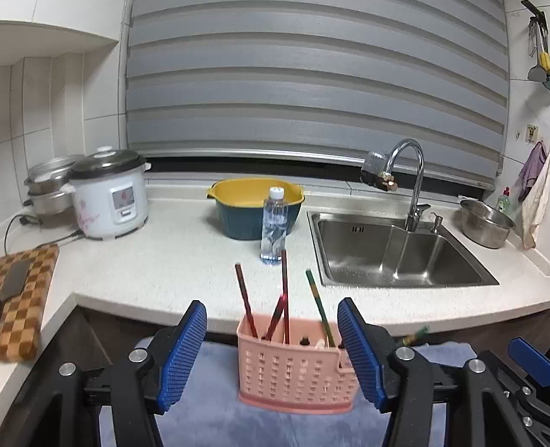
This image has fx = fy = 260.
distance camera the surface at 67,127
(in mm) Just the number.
753
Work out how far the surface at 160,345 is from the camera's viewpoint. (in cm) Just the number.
8.1
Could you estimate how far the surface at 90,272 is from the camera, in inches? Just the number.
20.4
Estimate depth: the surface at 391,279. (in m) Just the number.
0.936
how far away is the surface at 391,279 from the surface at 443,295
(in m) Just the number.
0.413
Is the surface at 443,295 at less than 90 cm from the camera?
yes
